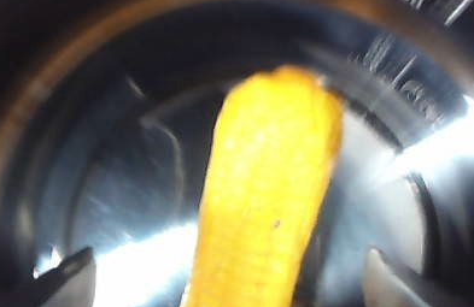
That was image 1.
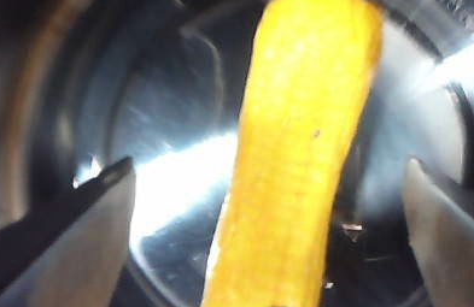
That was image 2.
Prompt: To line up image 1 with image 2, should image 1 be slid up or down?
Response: up

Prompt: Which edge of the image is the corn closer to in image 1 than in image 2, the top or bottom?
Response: bottom

